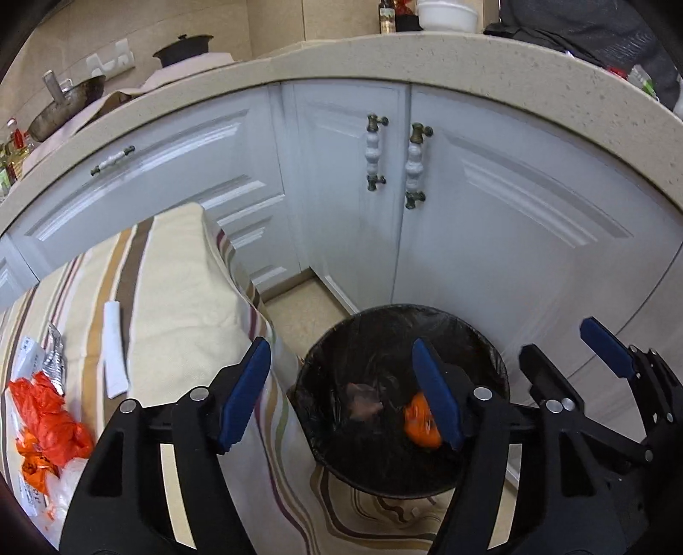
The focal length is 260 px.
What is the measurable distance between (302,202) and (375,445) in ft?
1.99

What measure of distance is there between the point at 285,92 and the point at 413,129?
1.326 feet

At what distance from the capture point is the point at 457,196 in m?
0.28

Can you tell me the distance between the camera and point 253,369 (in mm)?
95

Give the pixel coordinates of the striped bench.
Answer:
(179, 299)

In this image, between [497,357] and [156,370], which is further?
[497,357]

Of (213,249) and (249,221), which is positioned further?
(249,221)

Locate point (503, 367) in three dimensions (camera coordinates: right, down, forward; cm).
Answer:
(21.2, 12.1, 28.8)

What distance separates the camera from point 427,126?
0.26m

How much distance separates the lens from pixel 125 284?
0.636ft

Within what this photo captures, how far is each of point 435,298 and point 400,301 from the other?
0.344 feet

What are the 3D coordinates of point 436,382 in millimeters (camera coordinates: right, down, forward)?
(34, 39, 87)

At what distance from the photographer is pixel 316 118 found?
1.484ft

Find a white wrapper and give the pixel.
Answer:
(115, 350)

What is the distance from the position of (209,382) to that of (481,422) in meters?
0.14

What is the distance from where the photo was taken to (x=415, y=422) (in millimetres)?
301

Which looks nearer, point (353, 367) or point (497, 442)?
point (497, 442)

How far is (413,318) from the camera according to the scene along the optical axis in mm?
375

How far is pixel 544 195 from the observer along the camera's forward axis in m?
0.19
